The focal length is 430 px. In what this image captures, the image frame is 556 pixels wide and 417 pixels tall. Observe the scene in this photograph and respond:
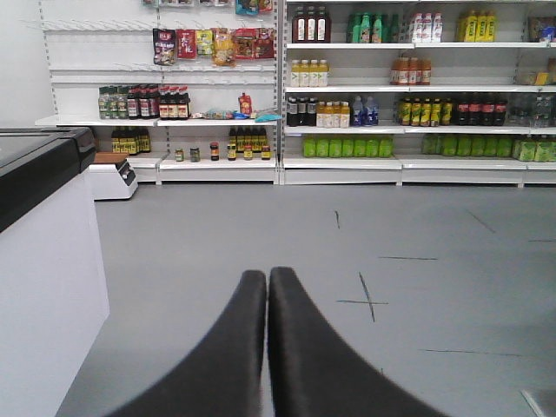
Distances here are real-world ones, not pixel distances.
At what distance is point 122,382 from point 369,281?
3.642 feet

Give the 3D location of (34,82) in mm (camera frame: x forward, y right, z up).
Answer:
(3523, -1891, 889)

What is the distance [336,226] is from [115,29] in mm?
2301

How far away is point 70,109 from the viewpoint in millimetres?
3607

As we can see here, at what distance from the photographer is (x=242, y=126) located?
3.527 metres

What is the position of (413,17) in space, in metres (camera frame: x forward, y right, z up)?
(3.048, 1.037, 1.225)

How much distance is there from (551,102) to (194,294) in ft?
9.821

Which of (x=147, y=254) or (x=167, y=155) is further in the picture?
(x=167, y=155)

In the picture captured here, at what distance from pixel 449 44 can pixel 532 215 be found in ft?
4.129

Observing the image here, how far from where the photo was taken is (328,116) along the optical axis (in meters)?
3.204

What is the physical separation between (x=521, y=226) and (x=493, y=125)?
104.0 cm

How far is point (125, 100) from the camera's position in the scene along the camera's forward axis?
10.789 feet

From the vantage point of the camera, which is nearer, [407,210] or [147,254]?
[147,254]

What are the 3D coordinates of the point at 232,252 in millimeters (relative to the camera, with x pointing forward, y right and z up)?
(2229, -180, -319)

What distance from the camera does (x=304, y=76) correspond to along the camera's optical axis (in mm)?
3127

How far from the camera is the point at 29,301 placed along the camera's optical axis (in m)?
0.750

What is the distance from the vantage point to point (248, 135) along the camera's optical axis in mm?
3505

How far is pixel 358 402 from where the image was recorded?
72 millimetres

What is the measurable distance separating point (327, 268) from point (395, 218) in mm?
819

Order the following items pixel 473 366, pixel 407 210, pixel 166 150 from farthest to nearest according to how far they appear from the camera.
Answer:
pixel 166 150 > pixel 407 210 > pixel 473 366

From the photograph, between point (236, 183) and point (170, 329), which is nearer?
point (170, 329)

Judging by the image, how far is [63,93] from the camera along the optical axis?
355.7 cm

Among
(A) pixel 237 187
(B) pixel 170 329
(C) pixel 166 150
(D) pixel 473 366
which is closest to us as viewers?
(D) pixel 473 366
